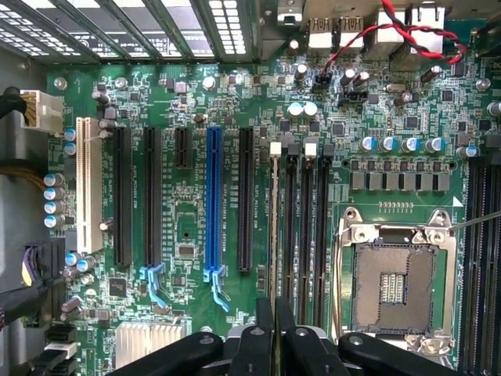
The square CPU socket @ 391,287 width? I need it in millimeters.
The square CPU socket @ 391,287: about 51 mm.
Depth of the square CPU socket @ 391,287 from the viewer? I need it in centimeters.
Its depth is about 19.9 cm.
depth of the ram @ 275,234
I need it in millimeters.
It's about 201 mm away.
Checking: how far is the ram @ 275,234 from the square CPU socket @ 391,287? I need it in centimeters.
I'd say 8.3 cm.
